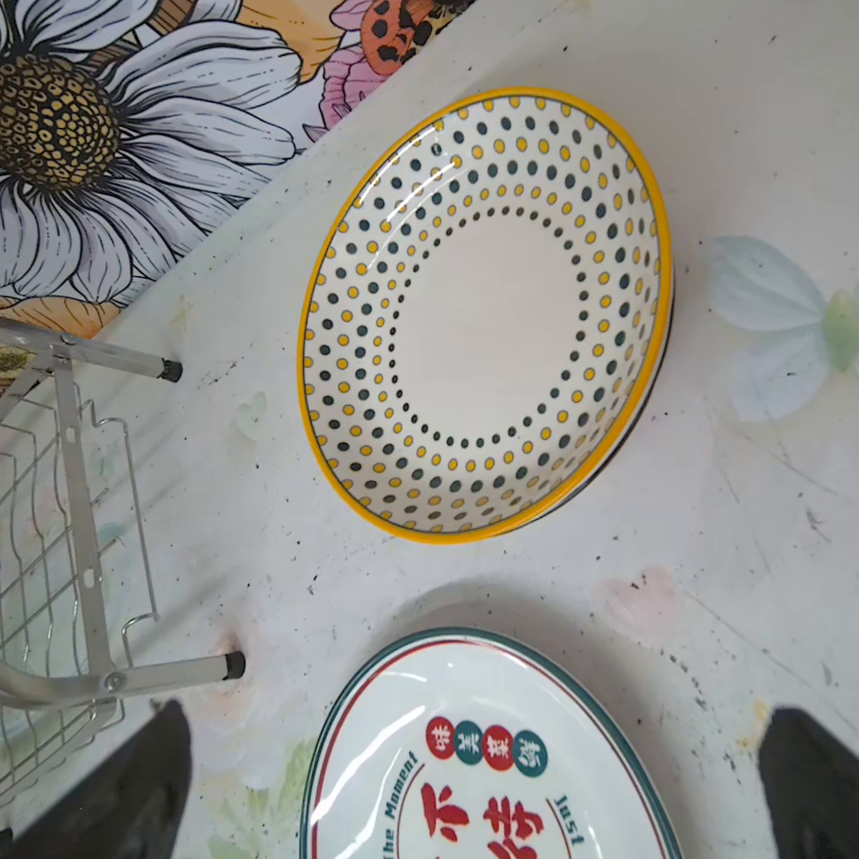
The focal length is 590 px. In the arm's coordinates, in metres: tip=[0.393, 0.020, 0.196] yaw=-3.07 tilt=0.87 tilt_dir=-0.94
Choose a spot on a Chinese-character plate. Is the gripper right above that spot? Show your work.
Chinese-character plate: at (479, 790)
Spot straight below the gripper: (705, 628)
Error right in the image ≈ -0.110 m
Error up in the image ≈ -0.074 m
Image right, in the arm's axes = (cos(yaw), sin(yaw)) = (cos(-3.07), sin(-3.07)) = (-0.997, -0.072)
Image up, in the arm's axes = (-sin(yaw), cos(yaw)) = (0.072, -0.997)
Move = error right * image right + error up * image up = -0.110 * (-0.997, -0.072) + (-0.074) * (0.072, -0.997) = (0.104, 0.082) m
Goal = tip + move = (0.393, 0.020) + (0.104, 0.082) = (0.497, 0.102) m
Distance to move = sqrt(0.104^2 + 0.082^2) = 0.132 m
Lined up (within 0.02 m)? 0.132 >= 0.02, so no
